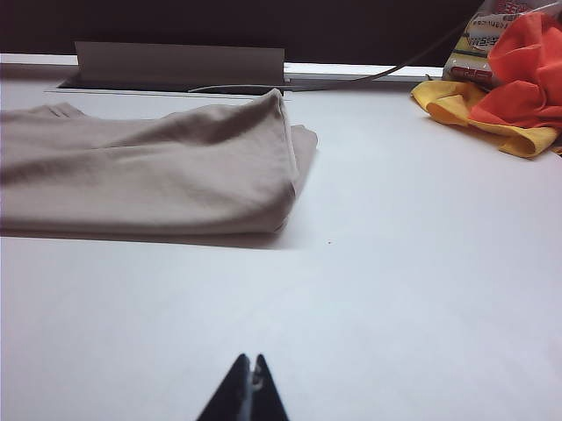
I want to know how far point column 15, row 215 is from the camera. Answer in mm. 359 mm
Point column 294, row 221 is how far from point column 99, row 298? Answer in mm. 172 mm
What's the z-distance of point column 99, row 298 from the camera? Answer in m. 0.284 m
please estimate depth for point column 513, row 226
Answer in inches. 14.9 in
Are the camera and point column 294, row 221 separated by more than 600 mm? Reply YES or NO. NO
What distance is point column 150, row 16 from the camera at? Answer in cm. 69.5 cm
